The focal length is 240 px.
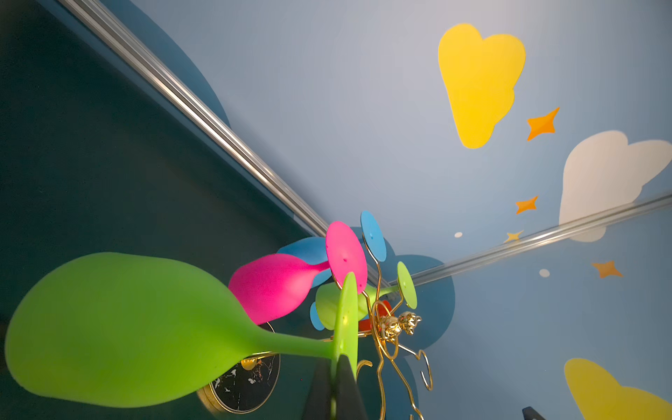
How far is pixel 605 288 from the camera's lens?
0.65 m

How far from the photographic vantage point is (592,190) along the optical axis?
25.44 inches

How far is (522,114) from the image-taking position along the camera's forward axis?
49.6 centimetres

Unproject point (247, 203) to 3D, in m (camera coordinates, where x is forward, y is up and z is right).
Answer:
(0.562, 0.067, -0.199)

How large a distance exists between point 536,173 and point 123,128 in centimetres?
89.9

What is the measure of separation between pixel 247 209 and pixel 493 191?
2.155 ft

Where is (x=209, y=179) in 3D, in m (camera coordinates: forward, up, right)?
(0.493, 0.105, -0.255)

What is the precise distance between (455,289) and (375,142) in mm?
625

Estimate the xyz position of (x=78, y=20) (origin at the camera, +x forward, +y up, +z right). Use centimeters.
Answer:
(36.4, 30.5, -38.5)

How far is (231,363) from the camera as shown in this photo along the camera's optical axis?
0.11 m

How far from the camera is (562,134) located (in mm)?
527

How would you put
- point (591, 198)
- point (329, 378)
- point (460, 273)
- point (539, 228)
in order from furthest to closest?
point (460, 273) > point (539, 228) > point (591, 198) > point (329, 378)

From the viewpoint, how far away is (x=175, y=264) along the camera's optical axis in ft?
0.39

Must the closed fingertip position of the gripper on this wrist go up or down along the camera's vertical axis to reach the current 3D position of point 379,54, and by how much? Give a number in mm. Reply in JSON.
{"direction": "up", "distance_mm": 349}

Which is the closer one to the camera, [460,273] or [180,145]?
[180,145]

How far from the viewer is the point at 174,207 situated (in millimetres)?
417

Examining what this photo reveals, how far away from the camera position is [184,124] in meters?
0.49

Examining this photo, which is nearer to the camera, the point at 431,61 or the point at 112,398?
the point at 112,398

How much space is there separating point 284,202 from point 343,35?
35.4 centimetres

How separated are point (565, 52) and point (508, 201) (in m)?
0.35

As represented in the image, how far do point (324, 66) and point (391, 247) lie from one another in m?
0.58

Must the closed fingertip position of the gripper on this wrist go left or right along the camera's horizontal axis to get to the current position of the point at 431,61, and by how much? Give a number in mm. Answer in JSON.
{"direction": "right", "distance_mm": 183}

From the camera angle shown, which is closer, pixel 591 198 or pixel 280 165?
pixel 280 165

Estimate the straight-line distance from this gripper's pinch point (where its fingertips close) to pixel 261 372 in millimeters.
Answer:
409

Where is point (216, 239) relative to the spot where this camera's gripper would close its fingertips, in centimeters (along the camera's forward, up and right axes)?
(37.0, 3.9, -22.4)

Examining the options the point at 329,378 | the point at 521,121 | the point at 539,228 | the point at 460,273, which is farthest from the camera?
the point at 460,273

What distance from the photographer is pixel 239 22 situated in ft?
1.28
